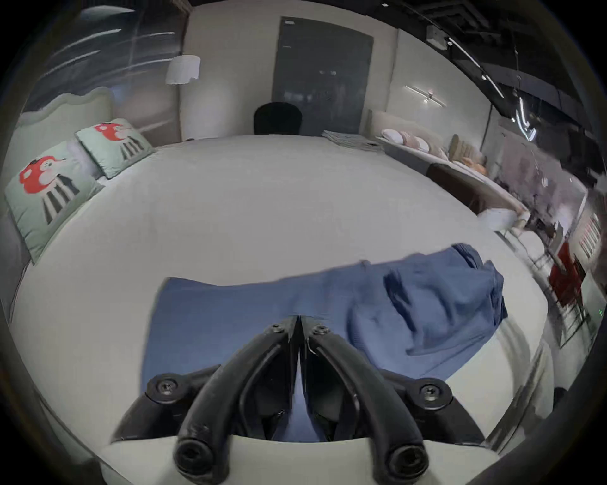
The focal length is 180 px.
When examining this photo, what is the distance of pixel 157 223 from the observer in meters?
0.239

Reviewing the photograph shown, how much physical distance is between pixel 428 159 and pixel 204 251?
2.100 metres

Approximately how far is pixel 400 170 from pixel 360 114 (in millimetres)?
2455

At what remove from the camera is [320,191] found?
1.209 feet

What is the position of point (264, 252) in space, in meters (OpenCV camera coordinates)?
(-0.049, 0.013, 0.217)

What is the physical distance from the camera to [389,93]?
2064 mm

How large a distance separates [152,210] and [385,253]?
0.421 m

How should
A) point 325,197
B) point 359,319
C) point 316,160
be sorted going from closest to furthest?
point 359,319 < point 325,197 < point 316,160

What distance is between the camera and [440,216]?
0.373m

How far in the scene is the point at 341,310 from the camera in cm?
15.7

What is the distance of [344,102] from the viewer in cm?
216.5

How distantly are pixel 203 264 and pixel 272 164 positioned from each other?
39.0 cm

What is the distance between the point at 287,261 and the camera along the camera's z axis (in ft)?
0.684

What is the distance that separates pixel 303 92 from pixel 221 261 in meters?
2.805

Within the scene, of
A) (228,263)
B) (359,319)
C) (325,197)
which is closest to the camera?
(359,319)

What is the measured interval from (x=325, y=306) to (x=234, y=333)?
86 mm

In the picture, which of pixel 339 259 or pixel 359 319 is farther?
pixel 339 259

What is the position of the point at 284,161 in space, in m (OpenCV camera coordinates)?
(-0.063, -0.254, 0.525)

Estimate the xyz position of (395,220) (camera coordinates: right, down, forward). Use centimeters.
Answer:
(17.4, -4.1, 31.3)

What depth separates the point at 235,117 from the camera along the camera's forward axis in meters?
1.986

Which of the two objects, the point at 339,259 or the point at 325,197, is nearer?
the point at 339,259

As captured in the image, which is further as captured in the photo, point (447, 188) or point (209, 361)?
point (447, 188)

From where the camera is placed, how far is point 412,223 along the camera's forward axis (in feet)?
1.035
